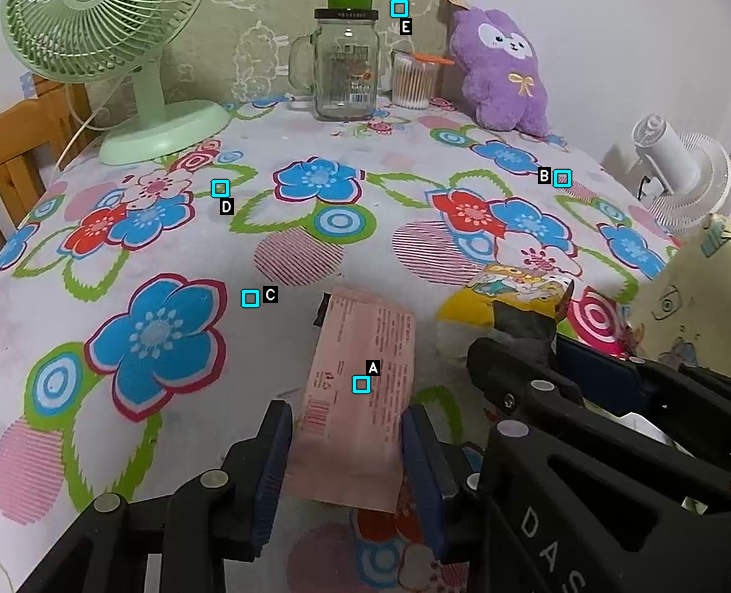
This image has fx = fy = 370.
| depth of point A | 12.7cm |
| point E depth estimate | 41.1cm |
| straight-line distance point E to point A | 54.1cm |
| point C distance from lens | 18.8cm |
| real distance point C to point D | 13.6cm |
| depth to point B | 34.4cm |
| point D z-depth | 27.3cm |
